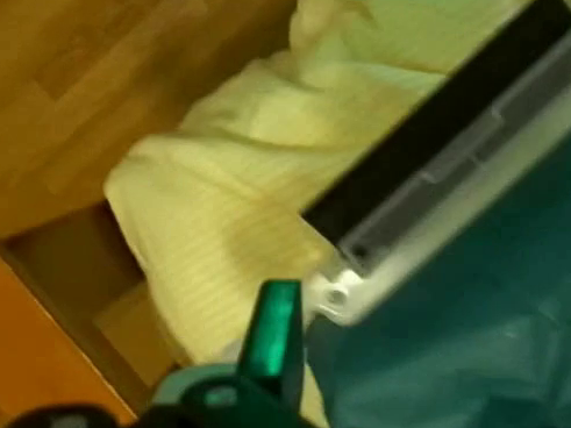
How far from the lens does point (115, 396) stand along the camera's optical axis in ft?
1.61

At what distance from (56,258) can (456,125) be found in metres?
0.37

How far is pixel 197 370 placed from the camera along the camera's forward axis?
13.1cm

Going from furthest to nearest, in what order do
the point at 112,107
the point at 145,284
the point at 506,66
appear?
the point at 112,107 → the point at 145,284 → the point at 506,66

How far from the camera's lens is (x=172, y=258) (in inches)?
24.41

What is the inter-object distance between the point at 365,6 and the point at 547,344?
33.4cm

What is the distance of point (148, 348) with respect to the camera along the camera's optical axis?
0.68 metres

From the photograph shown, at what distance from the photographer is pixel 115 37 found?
1436mm

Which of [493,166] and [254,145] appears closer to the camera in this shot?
[493,166]

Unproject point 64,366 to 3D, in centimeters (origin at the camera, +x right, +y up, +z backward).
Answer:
(-12.3, -8.6, -49.6)

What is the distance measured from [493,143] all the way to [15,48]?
132.4 cm

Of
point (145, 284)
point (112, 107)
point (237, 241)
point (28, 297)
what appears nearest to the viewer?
point (28, 297)

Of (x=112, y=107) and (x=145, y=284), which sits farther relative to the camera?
(x=112, y=107)

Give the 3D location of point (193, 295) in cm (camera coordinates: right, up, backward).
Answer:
(-6.3, -5.7, -60.5)

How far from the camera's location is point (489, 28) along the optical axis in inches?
21.01

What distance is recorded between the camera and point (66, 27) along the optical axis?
145.2 centimetres

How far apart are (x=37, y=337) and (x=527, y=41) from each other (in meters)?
0.33

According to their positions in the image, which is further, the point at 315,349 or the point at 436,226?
the point at 315,349

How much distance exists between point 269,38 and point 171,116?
0.688 feet

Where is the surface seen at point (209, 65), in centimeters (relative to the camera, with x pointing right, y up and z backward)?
(-12.0, 24.2, -140.7)

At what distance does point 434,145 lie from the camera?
28.9 centimetres

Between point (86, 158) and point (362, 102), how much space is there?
0.99 meters

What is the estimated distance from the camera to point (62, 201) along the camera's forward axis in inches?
59.17
